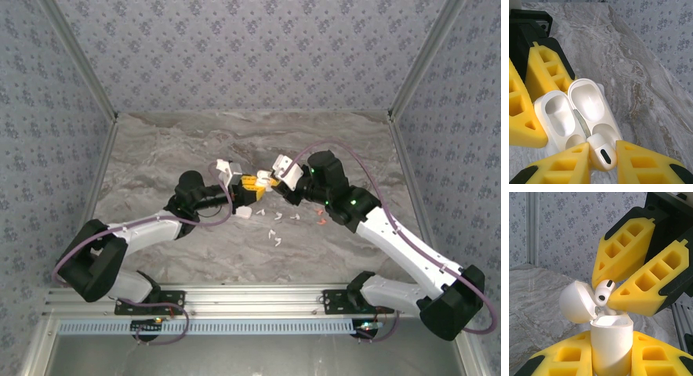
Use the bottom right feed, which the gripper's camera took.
Can you tell how far the white charging case @ 611,345 is from the camera (centimeters)?
Answer:
6.5
Measure how far the white charging case @ 611,345 and the spot at 623,228 are from each other. (in centimeters)
Answer:
8.7
Could you figure out which of the spot at 633,223 and the spot at 588,203 is farther away?
Answer:
spot at 588,203
Work out how far the spot at 623,228 is from the camera's viewpoint. (in centimeters)
Answer:
11.6
Estimate, in the real 3D scene, the distance from the spot at 631,355 to the spot at 588,203. (in centimeters)
Answer:
67.8
I want to know how far the spot at 653,262 is from the camera. (in centimeters)
Answer:
9.8
